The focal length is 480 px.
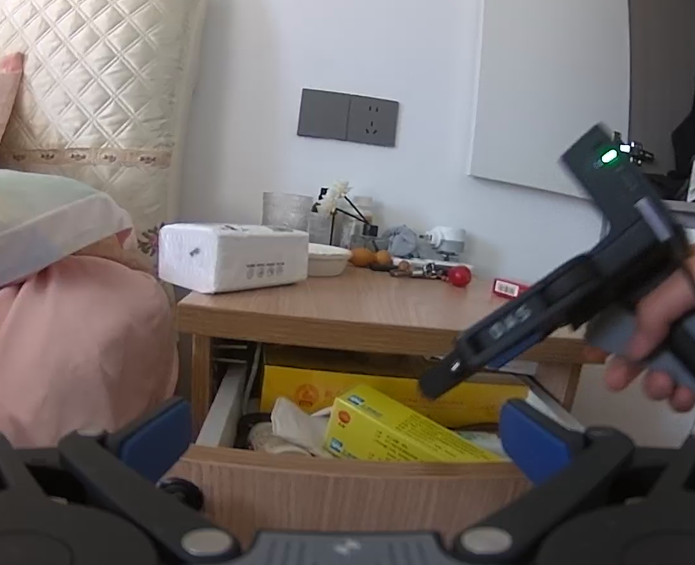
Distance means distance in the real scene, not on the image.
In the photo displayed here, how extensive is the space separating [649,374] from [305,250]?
1.200 feet

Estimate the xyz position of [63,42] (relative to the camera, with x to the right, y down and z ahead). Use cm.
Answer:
(-44.8, -38.0, 58.1)

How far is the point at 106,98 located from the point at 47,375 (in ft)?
1.576

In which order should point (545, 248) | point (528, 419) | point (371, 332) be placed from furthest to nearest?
1. point (545, 248)
2. point (371, 332)
3. point (528, 419)

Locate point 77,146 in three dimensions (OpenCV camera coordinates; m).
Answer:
(-0.402, -0.203, 0.605)

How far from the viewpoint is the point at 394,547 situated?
58 millimetres

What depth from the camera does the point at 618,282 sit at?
0.689ft

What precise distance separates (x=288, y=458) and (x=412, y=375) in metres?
0.249

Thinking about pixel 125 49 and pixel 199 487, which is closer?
pixel 199 487

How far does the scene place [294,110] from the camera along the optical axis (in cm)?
78.0

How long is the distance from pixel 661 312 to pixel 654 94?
0.902 meters

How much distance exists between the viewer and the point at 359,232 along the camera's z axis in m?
0.760

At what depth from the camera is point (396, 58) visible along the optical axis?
0.782 m

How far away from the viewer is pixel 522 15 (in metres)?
0.763

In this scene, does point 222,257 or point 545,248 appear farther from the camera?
point 545,248

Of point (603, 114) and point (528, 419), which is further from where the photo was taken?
point (603, 114)

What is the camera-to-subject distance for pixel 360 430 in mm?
353

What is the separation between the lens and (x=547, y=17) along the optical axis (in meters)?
0.767

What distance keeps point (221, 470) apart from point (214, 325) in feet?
0.606

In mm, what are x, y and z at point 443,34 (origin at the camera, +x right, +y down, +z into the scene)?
(177, -458, 781)

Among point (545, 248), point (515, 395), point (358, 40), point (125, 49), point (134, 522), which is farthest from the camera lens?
point (545, 248)

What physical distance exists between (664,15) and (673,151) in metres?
0.332

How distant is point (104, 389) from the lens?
37.7 centimetres
